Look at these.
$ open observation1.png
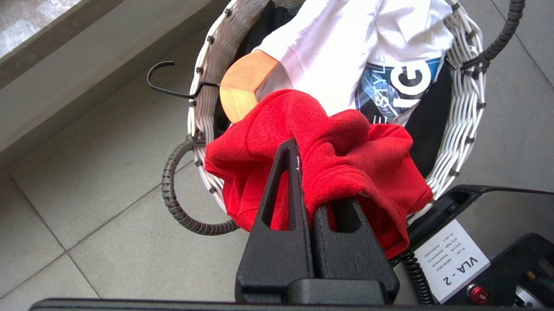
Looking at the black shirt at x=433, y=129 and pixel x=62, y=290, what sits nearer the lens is the black shirt at x=433, y=129.
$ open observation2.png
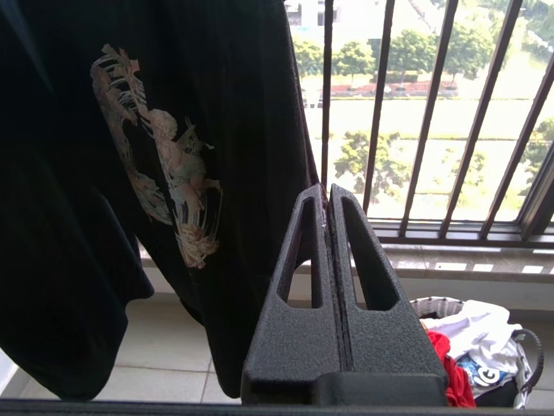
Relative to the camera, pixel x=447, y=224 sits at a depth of 1.12 m.
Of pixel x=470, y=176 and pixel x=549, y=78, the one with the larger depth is pixel x=470, y=176.
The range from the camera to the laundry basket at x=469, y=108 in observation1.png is 0.34 m.
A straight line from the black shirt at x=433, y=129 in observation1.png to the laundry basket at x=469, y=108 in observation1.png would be 0.05 m long.
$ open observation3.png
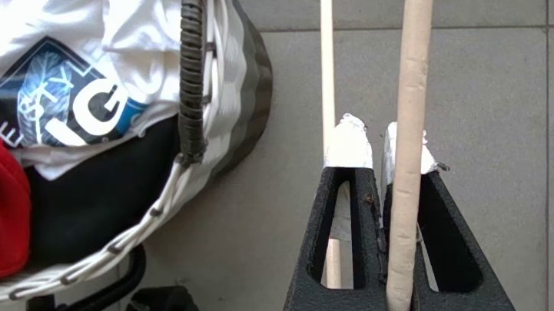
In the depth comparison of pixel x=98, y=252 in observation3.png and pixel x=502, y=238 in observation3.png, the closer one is pixel x=98, y=252 in observation3.png.
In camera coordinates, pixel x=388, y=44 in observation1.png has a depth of 0.34 m.
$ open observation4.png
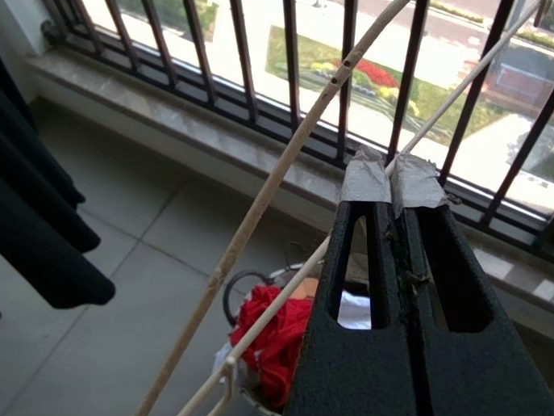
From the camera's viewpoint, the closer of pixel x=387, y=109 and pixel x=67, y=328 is pixel x=387, y=109.
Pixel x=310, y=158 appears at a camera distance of 1.35 m.
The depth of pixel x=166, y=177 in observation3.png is 0.39 m.
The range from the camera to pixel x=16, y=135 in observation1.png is 0.56 m.
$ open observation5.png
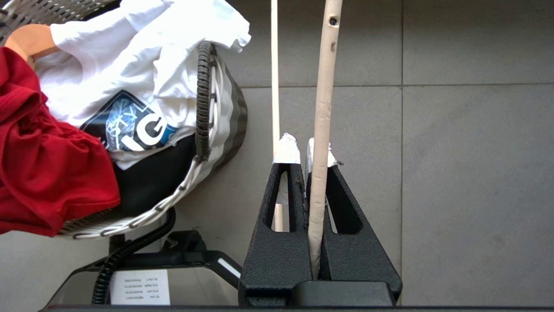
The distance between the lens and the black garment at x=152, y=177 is 0.38 m.
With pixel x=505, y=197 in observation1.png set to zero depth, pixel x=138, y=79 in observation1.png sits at 0.22 m.
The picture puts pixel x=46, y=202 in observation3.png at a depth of 0.40 m.
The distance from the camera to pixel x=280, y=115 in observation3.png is 0.69 m.
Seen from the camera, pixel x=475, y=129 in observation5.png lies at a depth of 0.66 m.
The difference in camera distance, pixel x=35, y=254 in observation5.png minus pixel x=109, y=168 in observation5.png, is 0.37 m.
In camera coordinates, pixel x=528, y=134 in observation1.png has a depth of 0.66 m.
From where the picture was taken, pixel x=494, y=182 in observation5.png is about 0.66 m away.
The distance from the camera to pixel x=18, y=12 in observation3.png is 0.37 m.
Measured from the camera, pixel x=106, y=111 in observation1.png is 0.65 m away.
